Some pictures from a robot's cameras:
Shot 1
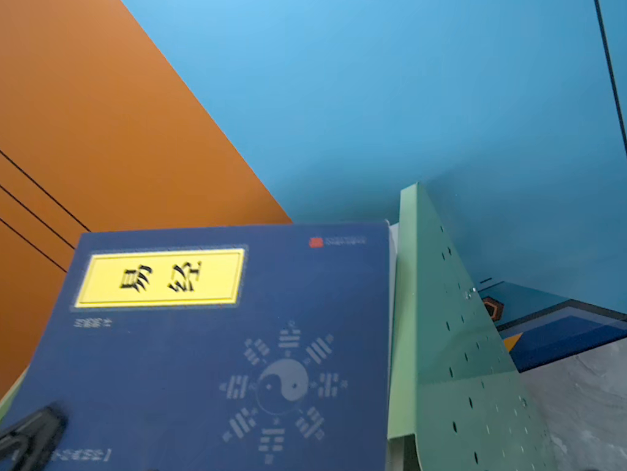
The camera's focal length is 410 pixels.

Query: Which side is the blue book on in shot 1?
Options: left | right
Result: left
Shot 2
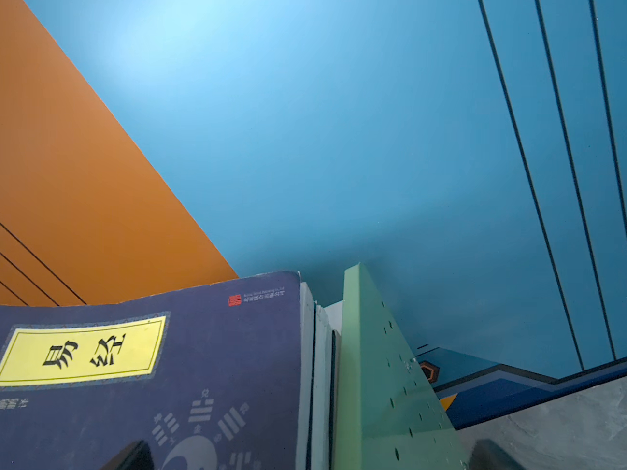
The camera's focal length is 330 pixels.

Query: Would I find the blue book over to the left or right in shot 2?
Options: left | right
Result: left
